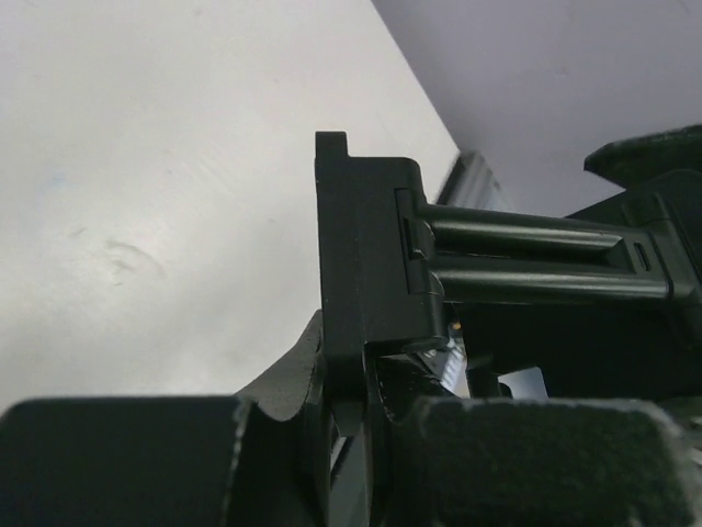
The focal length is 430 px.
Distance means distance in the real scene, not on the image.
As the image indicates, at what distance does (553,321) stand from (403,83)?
537 mm

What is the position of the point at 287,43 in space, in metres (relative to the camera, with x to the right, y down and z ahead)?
(-0.071, -0.246, 0.464)

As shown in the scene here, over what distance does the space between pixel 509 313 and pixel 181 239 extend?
266 mm

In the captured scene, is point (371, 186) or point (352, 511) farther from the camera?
point (352, 511)

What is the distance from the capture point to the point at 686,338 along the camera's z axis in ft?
0.432

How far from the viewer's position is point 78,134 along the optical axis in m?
0.301

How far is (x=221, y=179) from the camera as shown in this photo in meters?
0.377

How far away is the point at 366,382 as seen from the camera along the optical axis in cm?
8.8

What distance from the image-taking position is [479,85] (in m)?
0.670

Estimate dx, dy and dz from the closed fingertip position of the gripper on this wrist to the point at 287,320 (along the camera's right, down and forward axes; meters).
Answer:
(-0.060, 0.029, 0.255)

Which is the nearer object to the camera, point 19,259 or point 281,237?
point 19,259

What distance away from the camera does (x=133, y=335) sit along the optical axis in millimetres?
306

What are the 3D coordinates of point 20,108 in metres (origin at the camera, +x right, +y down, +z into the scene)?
(-0.218, -0.106, 0.278)

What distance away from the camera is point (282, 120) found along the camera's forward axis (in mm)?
441

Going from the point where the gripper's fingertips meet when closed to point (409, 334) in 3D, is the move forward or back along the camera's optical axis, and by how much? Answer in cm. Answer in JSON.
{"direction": "back", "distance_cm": 5.6}

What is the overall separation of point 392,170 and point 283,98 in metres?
0.378

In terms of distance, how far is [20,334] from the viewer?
0.260m

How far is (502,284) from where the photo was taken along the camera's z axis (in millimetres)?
106

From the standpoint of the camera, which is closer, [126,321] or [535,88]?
[126,321]

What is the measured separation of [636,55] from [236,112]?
1.726ft

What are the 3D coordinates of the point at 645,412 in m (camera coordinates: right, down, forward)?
(0.023, 0.011, 0.034)

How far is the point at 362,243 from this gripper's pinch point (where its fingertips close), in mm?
53

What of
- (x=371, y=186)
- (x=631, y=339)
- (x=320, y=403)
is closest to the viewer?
(x=320, y=403)

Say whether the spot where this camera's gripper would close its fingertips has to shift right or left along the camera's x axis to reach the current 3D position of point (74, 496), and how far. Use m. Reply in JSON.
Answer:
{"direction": "left", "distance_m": 0.018}

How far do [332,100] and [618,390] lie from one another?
17.52 inches

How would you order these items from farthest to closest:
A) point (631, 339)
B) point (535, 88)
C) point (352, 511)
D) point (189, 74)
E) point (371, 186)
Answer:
1. point (535, 88)
2. point (352, 511)
3. point (189, 74)
4. point (631, 339)
5. point (371, 186)

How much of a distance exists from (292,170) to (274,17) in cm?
17.1
